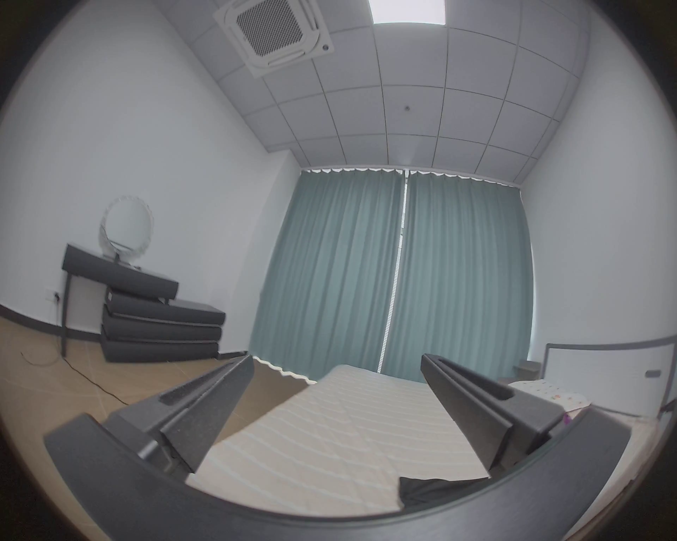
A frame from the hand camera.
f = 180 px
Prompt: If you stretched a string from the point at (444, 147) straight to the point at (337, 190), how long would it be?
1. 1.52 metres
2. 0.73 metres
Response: 1

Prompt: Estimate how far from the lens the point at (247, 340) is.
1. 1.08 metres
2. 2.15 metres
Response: 2

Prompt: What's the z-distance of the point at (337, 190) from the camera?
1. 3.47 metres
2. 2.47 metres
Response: 2

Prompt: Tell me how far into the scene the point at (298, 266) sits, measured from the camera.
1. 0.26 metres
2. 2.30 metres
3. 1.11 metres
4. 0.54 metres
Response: 2

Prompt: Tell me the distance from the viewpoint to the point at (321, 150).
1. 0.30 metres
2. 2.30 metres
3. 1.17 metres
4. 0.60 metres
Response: 2

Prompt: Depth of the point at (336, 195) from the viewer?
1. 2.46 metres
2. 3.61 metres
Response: 1

